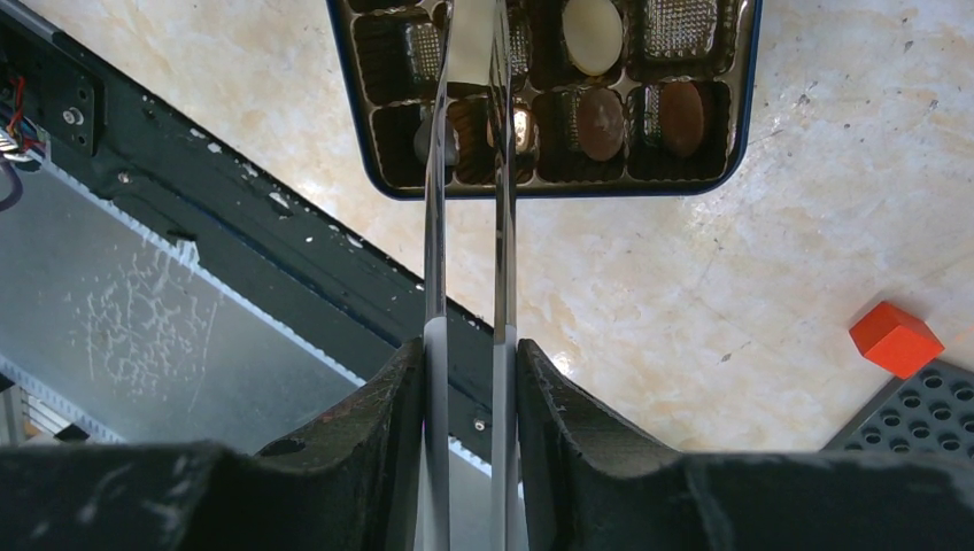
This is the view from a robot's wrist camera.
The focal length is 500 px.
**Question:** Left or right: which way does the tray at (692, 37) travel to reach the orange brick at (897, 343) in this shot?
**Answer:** Right

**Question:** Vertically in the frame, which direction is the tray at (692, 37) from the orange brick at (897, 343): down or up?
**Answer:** Up

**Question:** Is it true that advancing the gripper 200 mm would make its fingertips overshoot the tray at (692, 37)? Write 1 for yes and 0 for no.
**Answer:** 1

